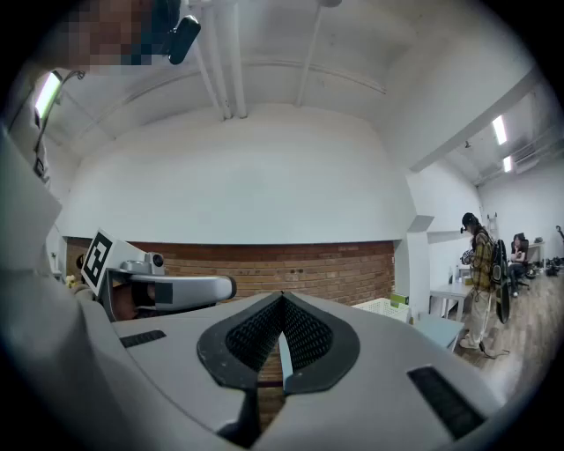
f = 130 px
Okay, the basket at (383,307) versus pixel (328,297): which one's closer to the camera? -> basket at (383,307)
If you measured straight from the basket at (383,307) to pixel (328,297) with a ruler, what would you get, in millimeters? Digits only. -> 465
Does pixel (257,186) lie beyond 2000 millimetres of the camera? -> nope
